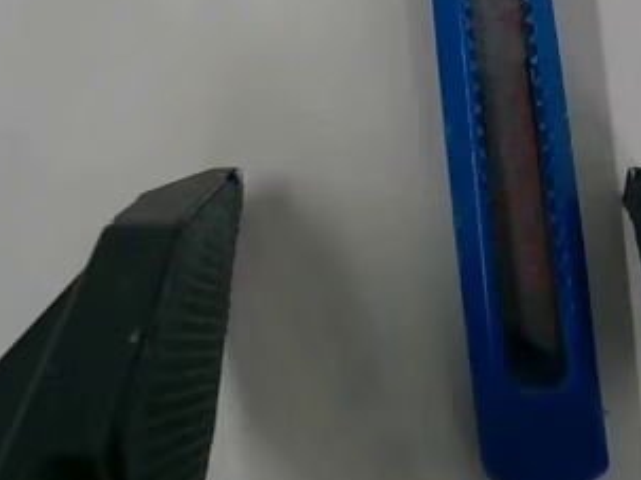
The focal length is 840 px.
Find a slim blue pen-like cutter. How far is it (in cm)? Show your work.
Position in the image: (508, 153)
Endpoints: (441, 83), (559, 69)
Span in pixels = √((559 − 441)² + (83 − 69)²) = 119 px
Actual span ≈ 1.4 cm
Distance = focal length × actual span ÷ span in pixels = 840 × 1.4 ÷ 119 = 9.9 cm
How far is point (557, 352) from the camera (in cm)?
9.4
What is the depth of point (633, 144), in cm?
10.4
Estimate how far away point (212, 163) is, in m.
0.11
